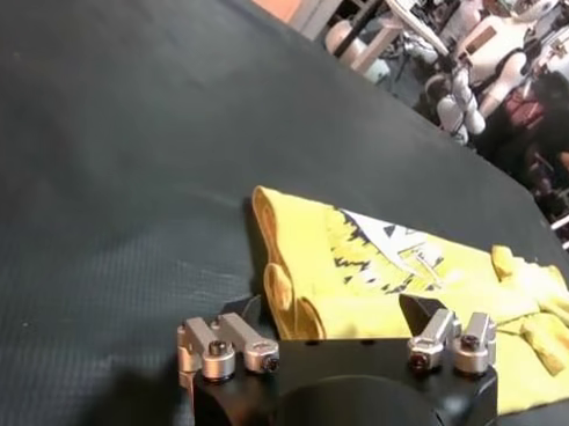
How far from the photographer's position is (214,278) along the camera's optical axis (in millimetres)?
226

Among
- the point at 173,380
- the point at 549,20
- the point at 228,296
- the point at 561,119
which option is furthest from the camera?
the point at 561,119

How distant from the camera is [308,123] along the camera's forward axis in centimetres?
40.5

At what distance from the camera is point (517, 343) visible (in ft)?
1.24

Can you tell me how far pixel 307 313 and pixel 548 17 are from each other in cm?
294.6

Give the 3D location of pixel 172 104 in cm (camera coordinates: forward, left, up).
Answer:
(28.9, 8.3, 8.0)

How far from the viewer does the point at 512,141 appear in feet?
9.72

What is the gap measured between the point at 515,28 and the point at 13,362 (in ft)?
7.70

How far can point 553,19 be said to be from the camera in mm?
2263

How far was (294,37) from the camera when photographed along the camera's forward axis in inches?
20.20

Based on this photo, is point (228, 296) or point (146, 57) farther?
point (146, 57)

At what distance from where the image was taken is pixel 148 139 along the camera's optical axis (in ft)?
0.84

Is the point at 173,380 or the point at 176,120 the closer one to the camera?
the point at 173,380

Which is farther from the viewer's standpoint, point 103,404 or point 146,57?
point 146,57

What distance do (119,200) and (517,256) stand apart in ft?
1.96

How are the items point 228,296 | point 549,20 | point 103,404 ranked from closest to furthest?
point 103,404 < point 228,296 < point 549,20

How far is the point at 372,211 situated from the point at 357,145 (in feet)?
0.34

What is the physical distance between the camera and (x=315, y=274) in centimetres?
25.2

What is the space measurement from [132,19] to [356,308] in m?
0.29

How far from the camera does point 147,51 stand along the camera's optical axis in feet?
1.01

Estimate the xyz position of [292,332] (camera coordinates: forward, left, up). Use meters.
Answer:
(0.249, -0.006, -0.078)

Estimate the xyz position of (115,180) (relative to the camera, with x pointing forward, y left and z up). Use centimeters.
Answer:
(22.4, 9.5, 1.9)

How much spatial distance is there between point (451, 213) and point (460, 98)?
151.4 cm
